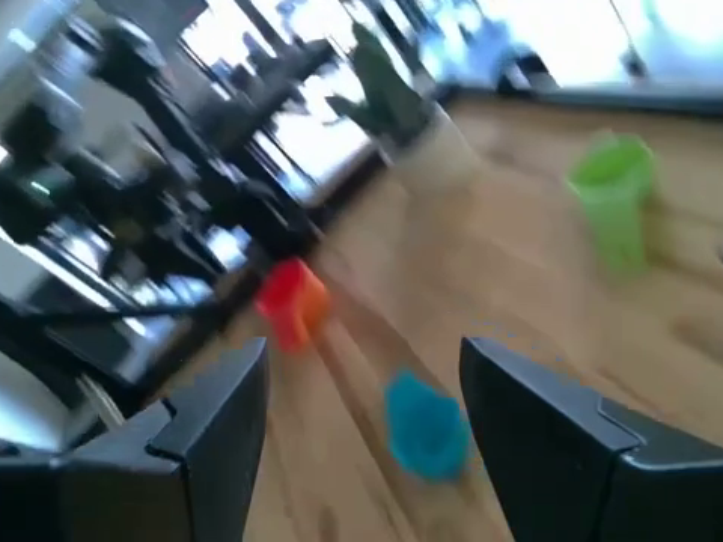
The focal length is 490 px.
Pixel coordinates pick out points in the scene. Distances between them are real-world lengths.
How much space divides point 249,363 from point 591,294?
1.225ft

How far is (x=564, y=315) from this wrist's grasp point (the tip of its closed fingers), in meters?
0.335

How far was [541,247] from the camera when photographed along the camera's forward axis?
46.7 cm

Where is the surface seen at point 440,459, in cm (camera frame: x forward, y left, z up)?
(34.4, -5.4, -13.2)

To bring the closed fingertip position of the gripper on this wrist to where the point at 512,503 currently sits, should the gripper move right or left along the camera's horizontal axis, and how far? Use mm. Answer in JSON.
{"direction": "right", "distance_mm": 24}

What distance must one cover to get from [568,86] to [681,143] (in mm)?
186

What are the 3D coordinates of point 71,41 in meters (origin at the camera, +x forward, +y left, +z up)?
(0.572, 0.358, 0.284)

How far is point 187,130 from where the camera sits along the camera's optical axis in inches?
27.37

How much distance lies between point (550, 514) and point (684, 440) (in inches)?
0.85

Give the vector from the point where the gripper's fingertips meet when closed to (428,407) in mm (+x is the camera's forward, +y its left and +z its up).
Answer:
(282, -50, -89)

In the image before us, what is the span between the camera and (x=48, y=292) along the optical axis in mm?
3321

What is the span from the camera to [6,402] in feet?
9.502

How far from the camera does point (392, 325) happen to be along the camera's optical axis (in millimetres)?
527

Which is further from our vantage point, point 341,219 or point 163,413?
point 341,219

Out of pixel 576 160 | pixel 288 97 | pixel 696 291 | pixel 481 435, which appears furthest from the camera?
pixel 288 97

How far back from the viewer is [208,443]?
0.063 m

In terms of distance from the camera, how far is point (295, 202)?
827 millimetres

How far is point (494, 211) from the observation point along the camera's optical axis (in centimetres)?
54.6

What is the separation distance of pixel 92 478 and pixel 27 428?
12.104ft

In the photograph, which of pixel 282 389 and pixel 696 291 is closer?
pixel 696 291

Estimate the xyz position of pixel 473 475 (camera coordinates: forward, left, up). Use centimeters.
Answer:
(36.0, -8.1, -14.8)

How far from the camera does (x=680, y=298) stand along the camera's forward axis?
1.160 ft

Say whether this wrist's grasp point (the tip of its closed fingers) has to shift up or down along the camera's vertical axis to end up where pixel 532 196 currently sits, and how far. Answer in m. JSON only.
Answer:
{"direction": "up", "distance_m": 0.096}

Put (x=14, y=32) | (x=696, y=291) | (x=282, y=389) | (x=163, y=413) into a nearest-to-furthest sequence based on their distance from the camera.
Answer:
1. (x=163, y=413)
2. (x=696, y=291)
3. (x=282, y=389)
4. (x=14, y=32)

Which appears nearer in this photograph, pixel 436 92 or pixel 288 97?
pixel 436 92

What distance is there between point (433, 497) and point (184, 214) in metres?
0.383

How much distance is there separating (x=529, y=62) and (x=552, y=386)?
2.300 ft
